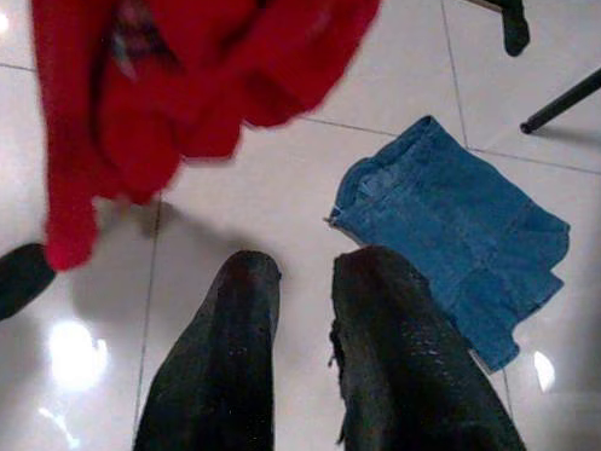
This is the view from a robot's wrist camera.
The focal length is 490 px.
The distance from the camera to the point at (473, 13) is 1.04 m.
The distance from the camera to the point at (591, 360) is 0.83 m.
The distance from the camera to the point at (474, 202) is 0.85 m.
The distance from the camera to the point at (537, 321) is 0.82 m.
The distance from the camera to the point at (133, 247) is 0.67 m.
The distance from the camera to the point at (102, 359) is 0.61 m.
